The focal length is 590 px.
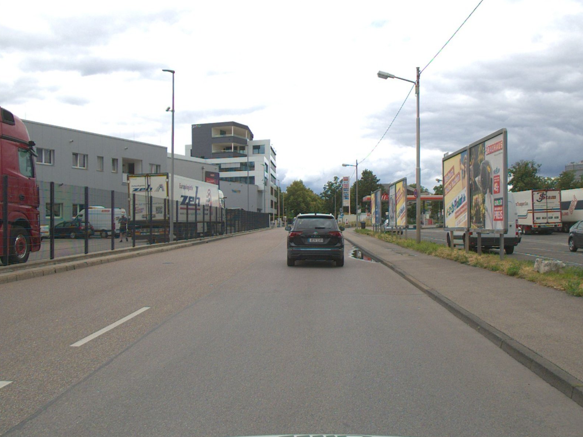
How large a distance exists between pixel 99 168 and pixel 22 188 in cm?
4604

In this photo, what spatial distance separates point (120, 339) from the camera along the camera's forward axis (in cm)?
748

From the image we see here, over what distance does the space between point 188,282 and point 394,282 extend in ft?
15.9

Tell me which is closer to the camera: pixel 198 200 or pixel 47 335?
pixel 47 335

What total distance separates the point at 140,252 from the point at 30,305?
13.6m

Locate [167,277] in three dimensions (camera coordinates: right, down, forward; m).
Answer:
(-3.13, 1.43, 15.04)

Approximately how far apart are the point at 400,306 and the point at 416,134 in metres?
19.7

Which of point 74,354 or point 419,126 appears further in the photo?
point 419,126

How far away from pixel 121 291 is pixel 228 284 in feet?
8.07

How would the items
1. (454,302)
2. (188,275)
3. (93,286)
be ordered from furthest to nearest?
(188,275) > (93,286) > (454,302)

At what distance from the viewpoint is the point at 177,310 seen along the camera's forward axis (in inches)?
383

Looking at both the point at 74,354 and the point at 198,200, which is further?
the point at 198,200

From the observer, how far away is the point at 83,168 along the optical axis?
58001mm

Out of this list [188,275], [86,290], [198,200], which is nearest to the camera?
[86,290]

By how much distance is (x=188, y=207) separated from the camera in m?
34.3

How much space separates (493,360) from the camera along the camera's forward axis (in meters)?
6.59

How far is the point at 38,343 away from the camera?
23.3ft

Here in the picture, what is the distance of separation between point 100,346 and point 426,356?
3794mm

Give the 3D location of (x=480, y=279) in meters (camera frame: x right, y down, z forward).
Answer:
(4.22, 1.30, 13.23)

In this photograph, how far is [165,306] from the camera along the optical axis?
1023 cm

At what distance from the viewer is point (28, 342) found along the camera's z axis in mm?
7217

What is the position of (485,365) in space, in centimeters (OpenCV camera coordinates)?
(207, 149, 633)

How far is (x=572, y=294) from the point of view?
33.0ft
